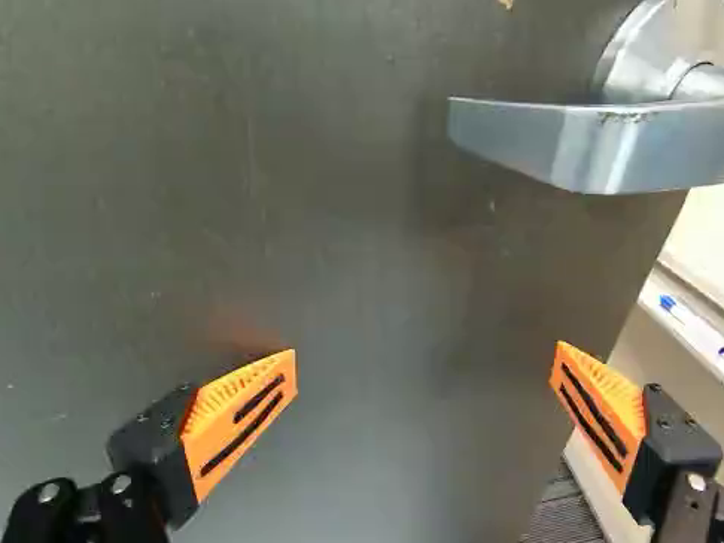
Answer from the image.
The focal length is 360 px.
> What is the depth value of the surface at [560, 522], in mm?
852
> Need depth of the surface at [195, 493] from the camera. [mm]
125
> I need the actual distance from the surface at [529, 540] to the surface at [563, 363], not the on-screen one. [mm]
973
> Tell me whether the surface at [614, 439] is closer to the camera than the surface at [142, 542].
No.
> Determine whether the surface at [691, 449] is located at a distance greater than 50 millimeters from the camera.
Yes.
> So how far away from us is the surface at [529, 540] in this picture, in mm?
831
